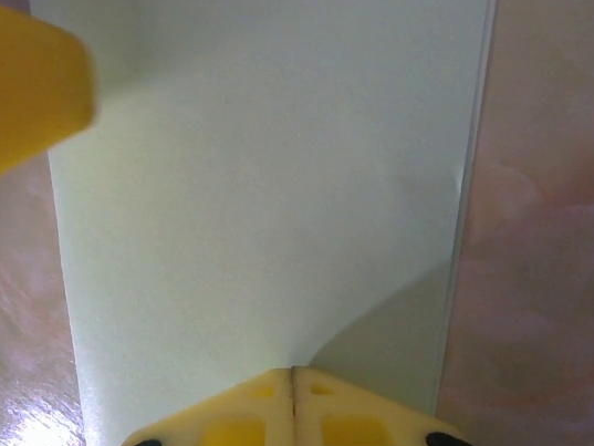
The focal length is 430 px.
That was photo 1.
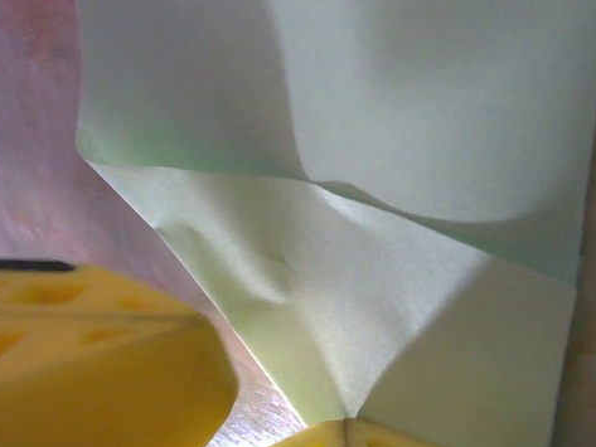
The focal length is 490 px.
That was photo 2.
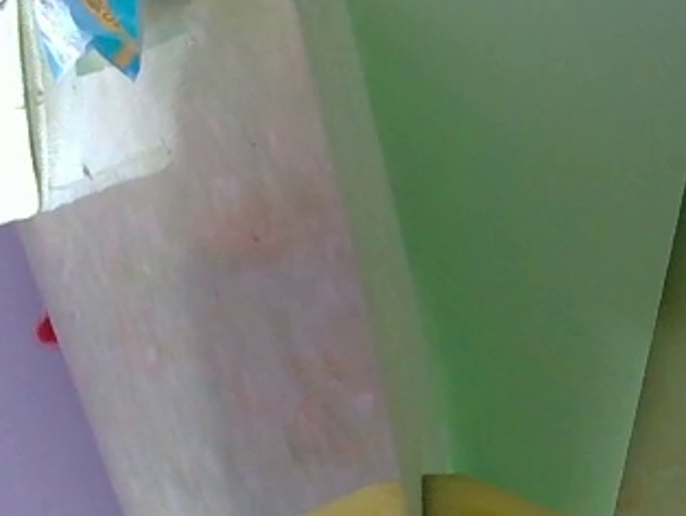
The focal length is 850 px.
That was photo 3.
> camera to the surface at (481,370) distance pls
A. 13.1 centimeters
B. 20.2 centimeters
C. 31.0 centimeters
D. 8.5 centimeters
A
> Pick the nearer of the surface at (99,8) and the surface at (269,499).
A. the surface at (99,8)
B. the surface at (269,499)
A
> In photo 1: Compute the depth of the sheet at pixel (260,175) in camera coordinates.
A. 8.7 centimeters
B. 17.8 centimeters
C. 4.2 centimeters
A
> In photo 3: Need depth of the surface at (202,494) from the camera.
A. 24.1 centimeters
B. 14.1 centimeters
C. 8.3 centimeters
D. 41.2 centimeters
D
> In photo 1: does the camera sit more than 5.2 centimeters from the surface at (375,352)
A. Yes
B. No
A
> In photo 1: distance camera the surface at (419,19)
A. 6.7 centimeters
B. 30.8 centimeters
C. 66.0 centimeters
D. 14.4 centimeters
A
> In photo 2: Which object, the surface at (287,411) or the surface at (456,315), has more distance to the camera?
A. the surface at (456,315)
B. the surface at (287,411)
B
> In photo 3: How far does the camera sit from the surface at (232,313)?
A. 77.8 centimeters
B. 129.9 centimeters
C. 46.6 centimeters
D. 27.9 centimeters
D
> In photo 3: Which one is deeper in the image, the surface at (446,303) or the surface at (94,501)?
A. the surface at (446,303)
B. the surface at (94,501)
B
